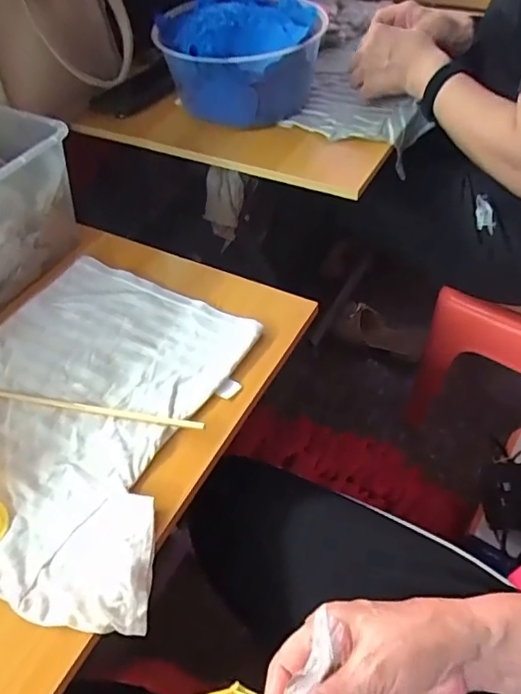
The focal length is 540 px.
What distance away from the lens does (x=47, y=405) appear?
0.510 meters

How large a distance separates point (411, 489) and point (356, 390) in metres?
0.262

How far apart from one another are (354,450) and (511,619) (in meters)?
0.586

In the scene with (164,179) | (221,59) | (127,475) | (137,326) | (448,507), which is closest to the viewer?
(127,475)

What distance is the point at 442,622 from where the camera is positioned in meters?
0.300

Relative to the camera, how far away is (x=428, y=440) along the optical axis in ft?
3.334

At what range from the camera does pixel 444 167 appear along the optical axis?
0.738 metres

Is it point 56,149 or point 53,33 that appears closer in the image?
point 56,149

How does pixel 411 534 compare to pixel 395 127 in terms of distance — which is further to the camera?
pixel 395 127

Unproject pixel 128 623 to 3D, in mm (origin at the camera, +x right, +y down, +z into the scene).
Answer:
(-96, 200, 386)

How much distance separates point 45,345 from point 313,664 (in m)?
0.410

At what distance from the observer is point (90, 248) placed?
0.665 metres

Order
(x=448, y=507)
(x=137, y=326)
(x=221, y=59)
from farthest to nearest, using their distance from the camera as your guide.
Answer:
(x=448, y=507) > (x=221, y=59) > (x=137, y=326)

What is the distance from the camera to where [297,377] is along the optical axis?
1054mm

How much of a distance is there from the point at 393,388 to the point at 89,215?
71.7 cm

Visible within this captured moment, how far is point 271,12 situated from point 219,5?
76 mm

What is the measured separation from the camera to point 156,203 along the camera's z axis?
1063 mm

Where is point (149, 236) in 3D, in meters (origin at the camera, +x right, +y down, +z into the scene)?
(-0.233, -0.233, 1.135)

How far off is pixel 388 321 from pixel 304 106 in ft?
1.853

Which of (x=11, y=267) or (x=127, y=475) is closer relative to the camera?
(x=127, y=475)

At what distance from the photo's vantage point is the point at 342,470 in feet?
2.837

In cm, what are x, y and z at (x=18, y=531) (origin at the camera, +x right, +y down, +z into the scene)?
(-19.4, 14.8, 43.1)

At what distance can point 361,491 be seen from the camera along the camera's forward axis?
0.854 m
